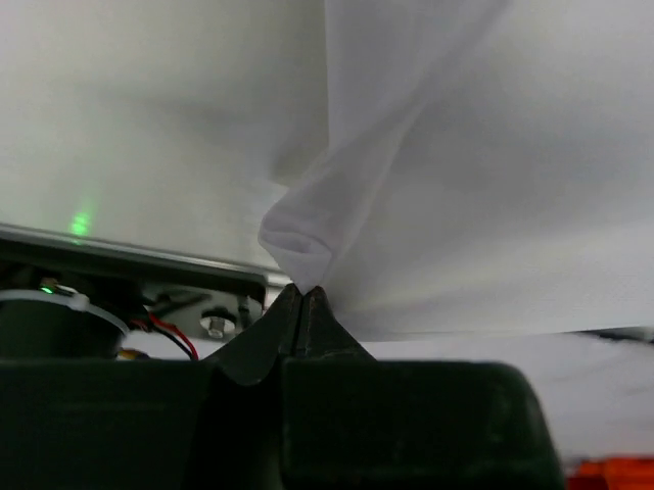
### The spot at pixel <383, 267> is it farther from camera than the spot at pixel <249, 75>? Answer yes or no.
Yes.

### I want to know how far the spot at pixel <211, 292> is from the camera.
20.1 centimetres.

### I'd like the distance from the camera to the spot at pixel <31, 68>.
11.8 centimetres.

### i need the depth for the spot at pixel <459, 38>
10.2 centimetres.

